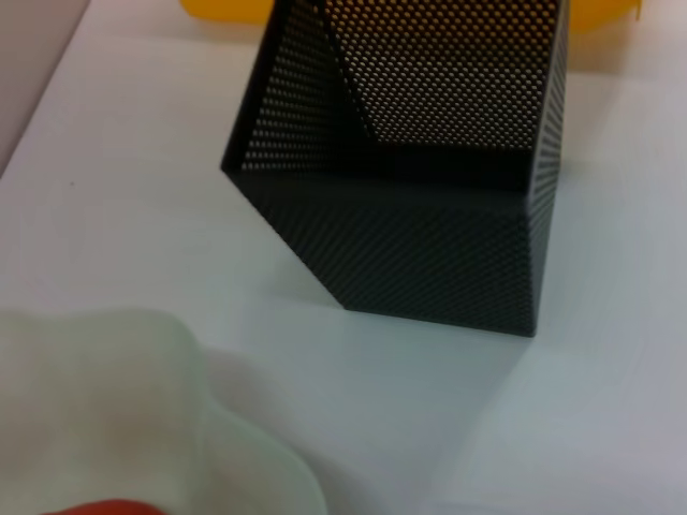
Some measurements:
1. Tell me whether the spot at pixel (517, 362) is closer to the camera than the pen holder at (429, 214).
no
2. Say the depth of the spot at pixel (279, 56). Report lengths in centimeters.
18.2 cm or so.
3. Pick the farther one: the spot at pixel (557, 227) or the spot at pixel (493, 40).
It's the spot at pixel (557, 227).
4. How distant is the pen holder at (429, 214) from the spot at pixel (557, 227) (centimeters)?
I get 10.9 cm.
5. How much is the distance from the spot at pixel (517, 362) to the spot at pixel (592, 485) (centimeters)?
It's about 4.5 cm.
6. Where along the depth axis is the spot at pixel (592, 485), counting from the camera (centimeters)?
I'd say 20.8 cm.
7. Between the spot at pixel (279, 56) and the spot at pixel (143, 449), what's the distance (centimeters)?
Around 15.1 cm, point to point.
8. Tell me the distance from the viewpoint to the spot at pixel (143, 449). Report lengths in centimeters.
About 24.4 cm from the camera.
